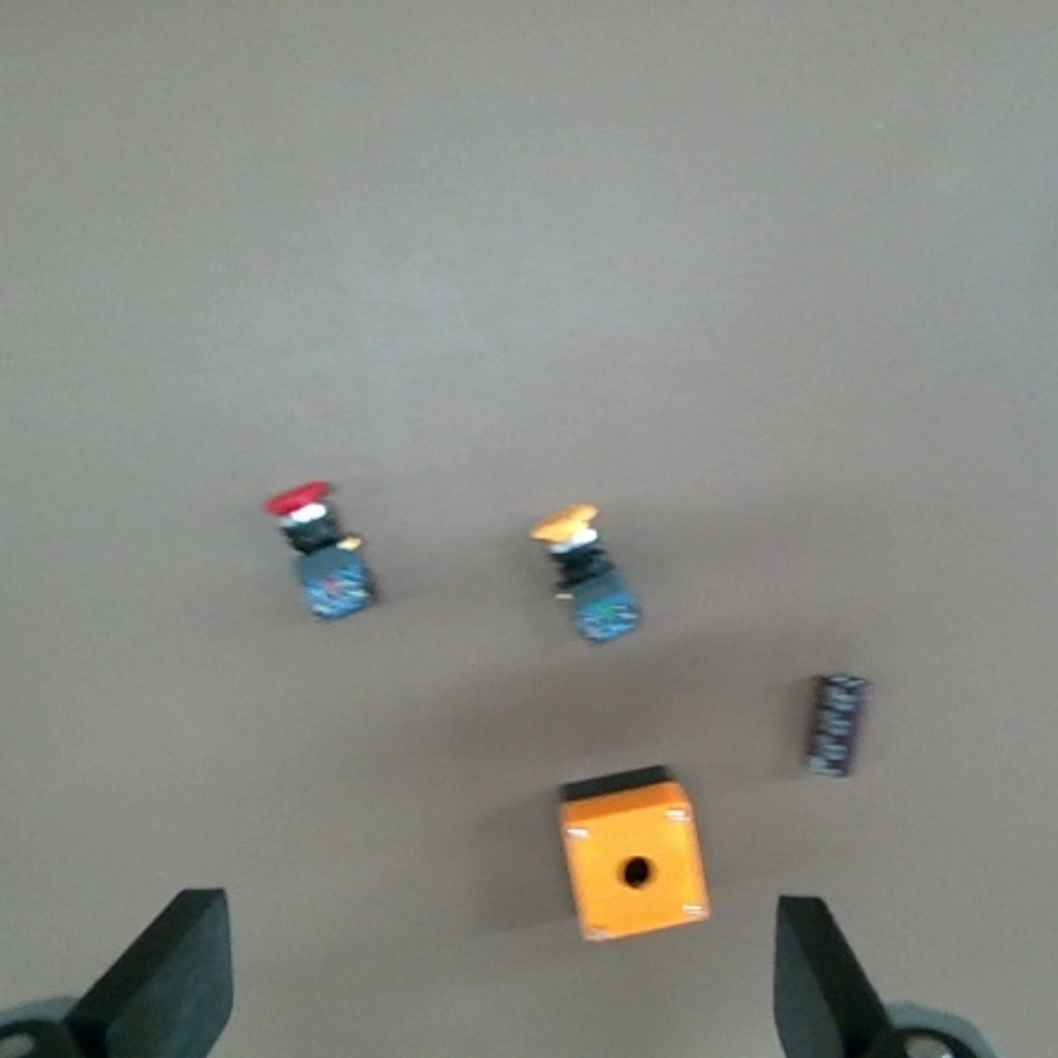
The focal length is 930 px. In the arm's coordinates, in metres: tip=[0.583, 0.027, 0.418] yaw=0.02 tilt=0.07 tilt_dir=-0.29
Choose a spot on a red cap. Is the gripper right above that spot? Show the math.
Red cap: at (308, 494)
Going straight down, the gripper lands at: (506, 585)
Error right in the picture ≈ -0.113 m
Error up in the picture ≈ 0.060 m
Picture right, in the arm's axes = (cos(yaw), sin(yaw)) = (cos(0.02), sin(0.02)) = (1.000, 0.020)
Picture up, in the arm's axes = (-sin(yaw), cos(yaw)) = (-0.020, 1.000)
Move = error right · picture right + error up · picture up = -0.113 · (1.000, 0.020) + 0.060 · (-0.020, 1.000) = (-0.114, 0.058) m
Target = tip + move = (0.583, 0.027) + (-0.114, 0.058) = (0.469, 0.085) m
Distance to move = √((-0.114)² + 0.058²) = 0.128 m
Lined up (within 0.02 m)? 0.128 ≥ 0.02, so no
